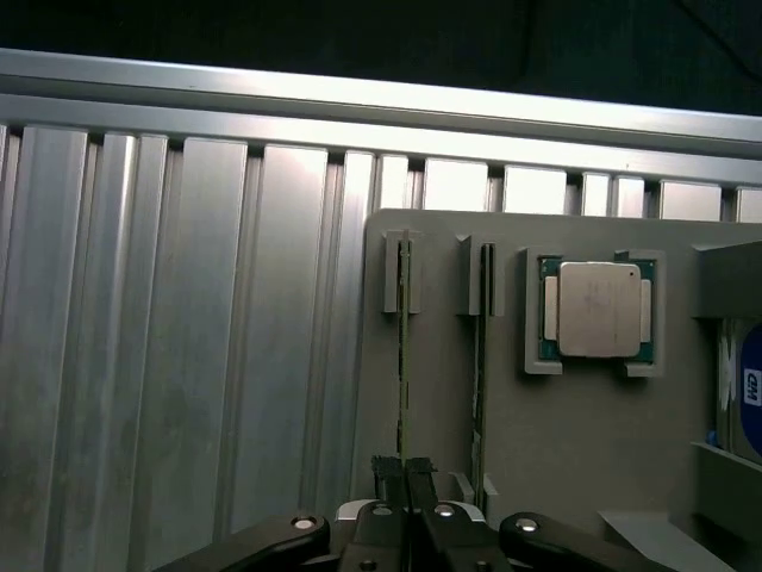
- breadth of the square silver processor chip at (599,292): 37 mm
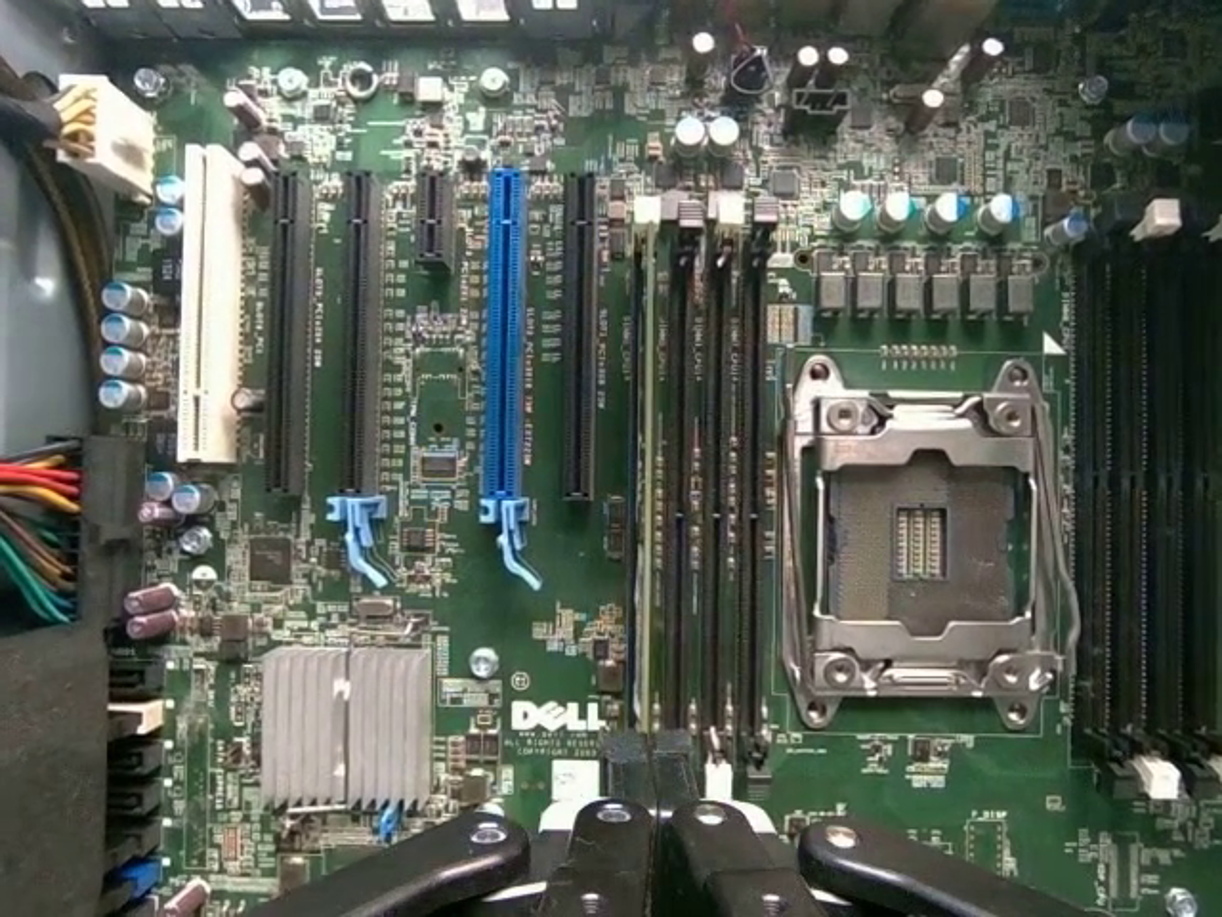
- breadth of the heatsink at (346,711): 45 mm
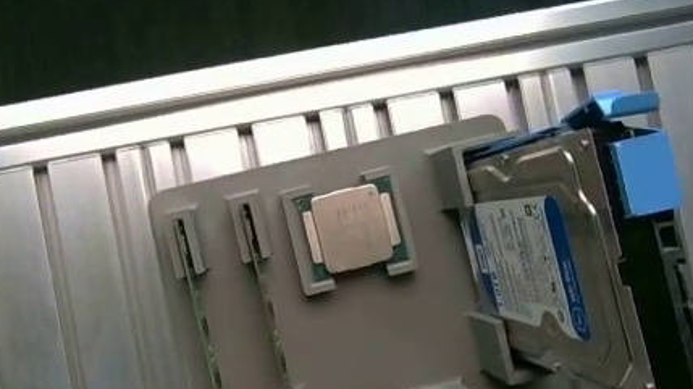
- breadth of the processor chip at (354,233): 41 mm
